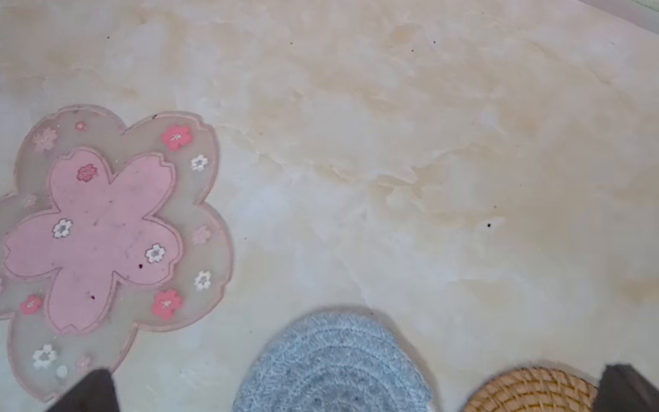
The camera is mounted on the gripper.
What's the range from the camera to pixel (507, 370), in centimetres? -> 27.9 centimetres.
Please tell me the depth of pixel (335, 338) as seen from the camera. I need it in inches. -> 11.0 inches.
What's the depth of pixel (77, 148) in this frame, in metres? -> 0.318 metres.
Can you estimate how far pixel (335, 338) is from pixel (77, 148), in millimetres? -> 190 millimetres.
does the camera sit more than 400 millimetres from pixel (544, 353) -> No.
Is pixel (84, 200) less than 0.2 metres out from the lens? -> No.
